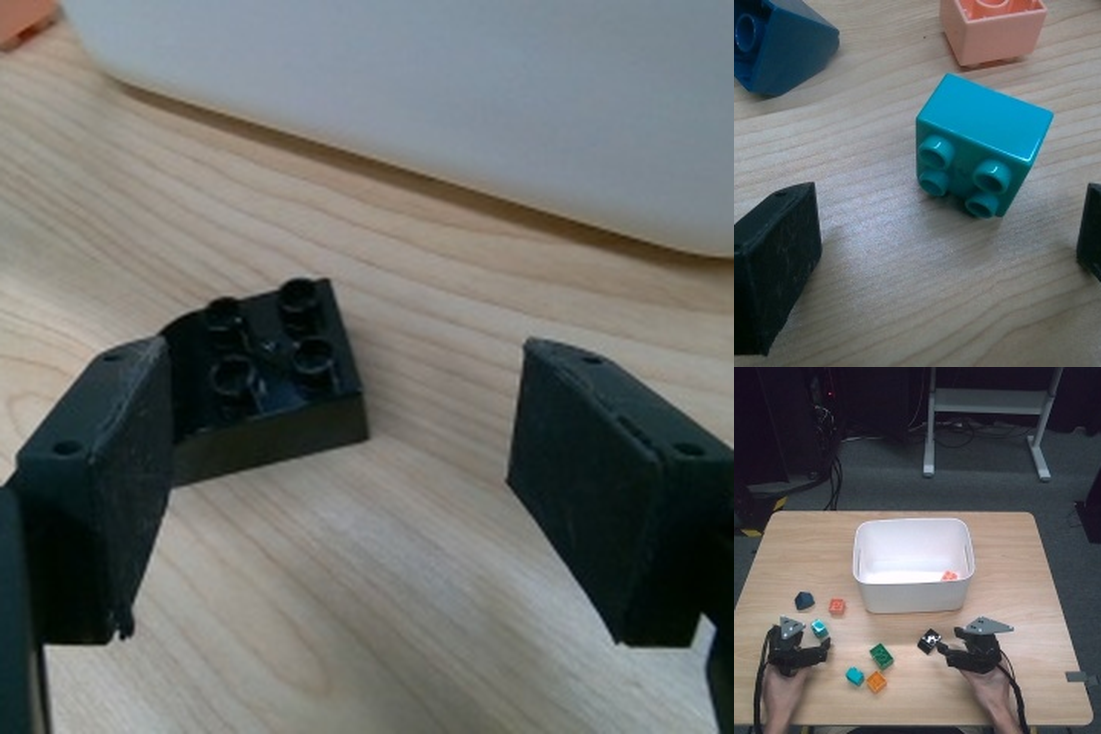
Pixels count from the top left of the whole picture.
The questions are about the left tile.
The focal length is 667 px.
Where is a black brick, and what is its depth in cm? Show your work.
Pixel: (264, 374)
Endpoints: (234, 297), (275, 460)
Span in pixels = sqrt((275 - 234)^2 + (460 - 297)^2) = 168 px
Actual span: about 3.5 cm
Distance from the camera = focal length * actual span / span in pixels = 667 * 3.5 / 168 = 13.9 cm
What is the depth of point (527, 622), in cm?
11.5
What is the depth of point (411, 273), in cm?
16.7
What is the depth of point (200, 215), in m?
0.20
